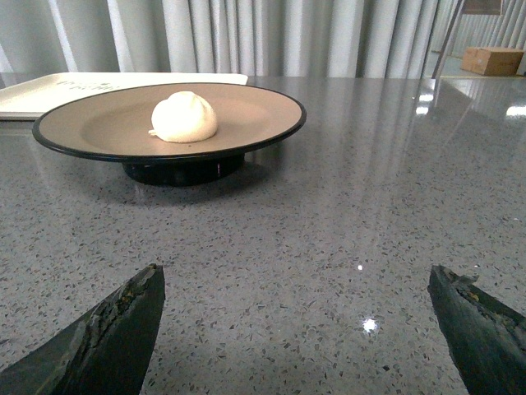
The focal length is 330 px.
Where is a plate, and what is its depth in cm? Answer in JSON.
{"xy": [104, 127], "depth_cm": 29.5}
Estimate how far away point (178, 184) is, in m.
0.27
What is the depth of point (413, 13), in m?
0.64
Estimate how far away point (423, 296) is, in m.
0.17
